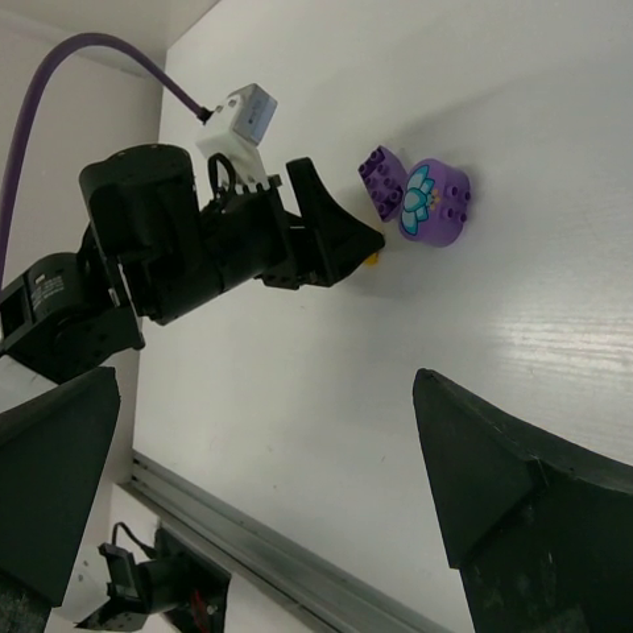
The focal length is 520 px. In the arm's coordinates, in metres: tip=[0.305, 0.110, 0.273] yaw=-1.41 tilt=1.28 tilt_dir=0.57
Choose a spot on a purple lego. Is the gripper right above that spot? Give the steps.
Purple lego: pixel (438, 194)
Spot straight below the gripper: (627, 400)
Offset right in the picture ≈ -0.094 m
Offset up in the picture ≈ 0.150 m
Picture right, in the arm's axes = (cos(yaw), sin(yaw)) = (cos(-1.41), sin(-1.41)) = (0.160, -0.987)
Picture up, in the arm's axes = (-sin(yaw), cos(yaw)) = (0.987, 0.160)
Move = offset right * picture right + offset up * picture up = -0.094 * (0.160, -0.987) + 0.150 * (0.987, 0.160) = (0.133, 0.117) m
Target = tip + move = (0.305, 0.110) + (0.133, 0.117) = (0.438, 0.227) m
Distance to move = sqrt(0.133^2 + 0.117^2) = 0.177 m
Lined up (within 0.02 m)? 0.177 >= 0.02, so no
